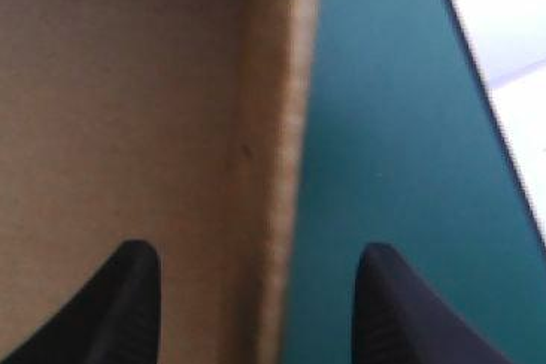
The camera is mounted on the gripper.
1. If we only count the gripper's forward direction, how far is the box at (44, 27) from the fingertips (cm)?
8.8
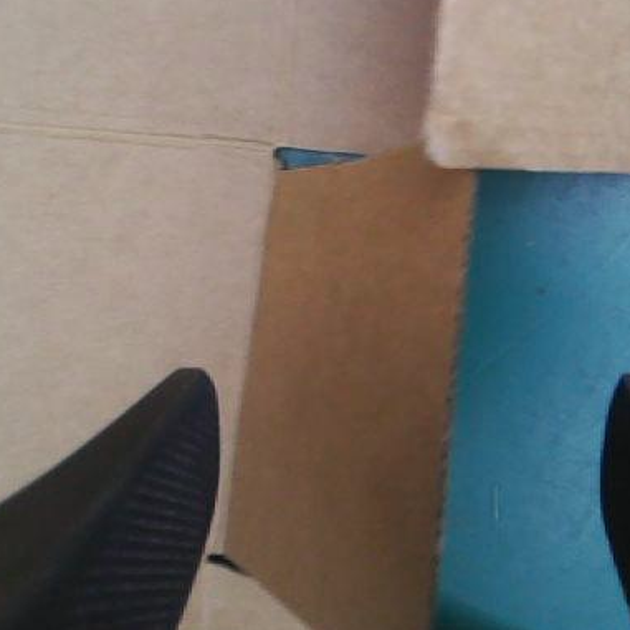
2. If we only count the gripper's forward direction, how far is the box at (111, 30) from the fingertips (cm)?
11.6
